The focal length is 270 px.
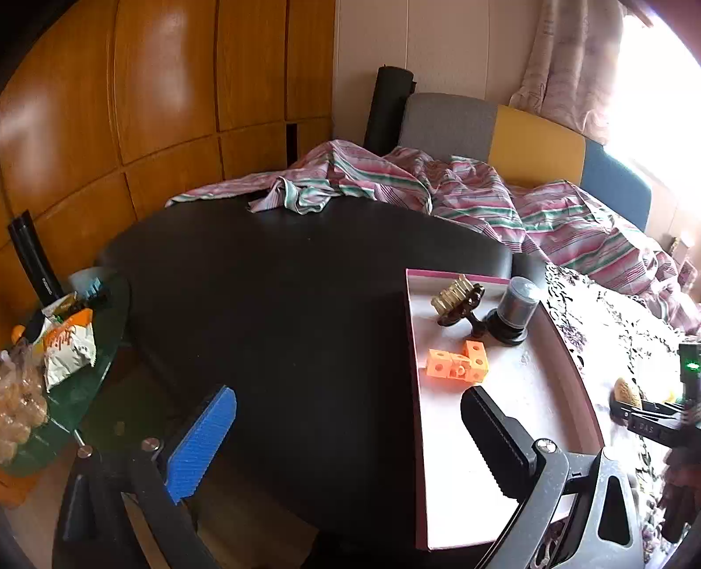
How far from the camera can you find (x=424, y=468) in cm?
14.6

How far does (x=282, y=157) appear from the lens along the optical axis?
1135 mm

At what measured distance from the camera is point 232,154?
2.941 ft

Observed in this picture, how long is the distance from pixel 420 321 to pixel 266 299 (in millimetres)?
191

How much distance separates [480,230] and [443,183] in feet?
0.765

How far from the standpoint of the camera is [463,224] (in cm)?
59.6

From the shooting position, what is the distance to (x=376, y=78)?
1.105 meters

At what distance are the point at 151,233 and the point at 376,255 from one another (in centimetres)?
52.2

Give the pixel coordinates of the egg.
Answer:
(625, 393)

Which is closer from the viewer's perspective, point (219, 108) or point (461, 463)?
point (461, 463)

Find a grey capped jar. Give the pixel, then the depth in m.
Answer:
(515, 307), 0.257 m

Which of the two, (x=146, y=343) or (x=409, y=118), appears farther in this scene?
(x=409, y=118)

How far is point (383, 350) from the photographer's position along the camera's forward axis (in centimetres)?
27.5

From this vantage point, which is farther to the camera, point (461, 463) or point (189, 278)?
point (189, 278)

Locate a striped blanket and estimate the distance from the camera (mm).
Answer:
[438,188], 730 mm

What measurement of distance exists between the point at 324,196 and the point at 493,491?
1.997ft

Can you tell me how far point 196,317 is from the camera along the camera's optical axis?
0.988 feet

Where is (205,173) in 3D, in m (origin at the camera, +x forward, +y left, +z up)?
(0.824, 0.520, 0.414)

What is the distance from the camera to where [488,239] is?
506 millimetres

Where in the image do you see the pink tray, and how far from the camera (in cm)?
(542,399), 21.2 cm

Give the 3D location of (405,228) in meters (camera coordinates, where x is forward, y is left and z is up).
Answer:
(0.509, -0.105, 0.109)
